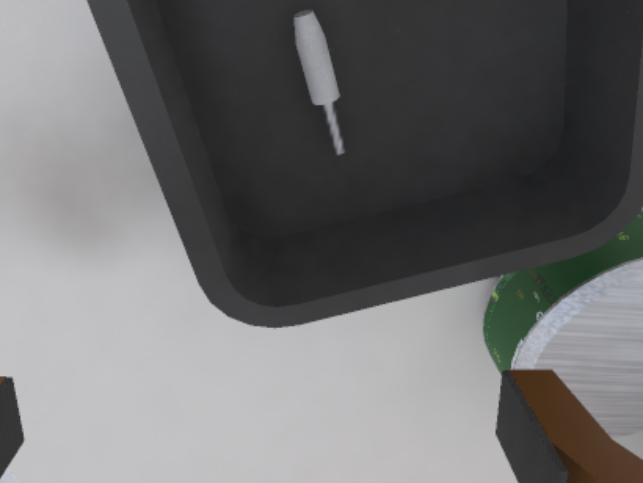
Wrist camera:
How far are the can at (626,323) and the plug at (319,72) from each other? 12.7 centimetres
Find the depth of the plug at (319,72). 15.4 centimetres
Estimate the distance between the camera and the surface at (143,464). 25.1 centimetres
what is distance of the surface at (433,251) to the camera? 17.1 centimetres
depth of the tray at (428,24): 15.9 centimetres
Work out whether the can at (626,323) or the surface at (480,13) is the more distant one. The can at (626,323)
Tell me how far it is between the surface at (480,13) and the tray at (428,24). 1.5 centimetres
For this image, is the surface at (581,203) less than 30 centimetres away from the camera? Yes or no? Yes
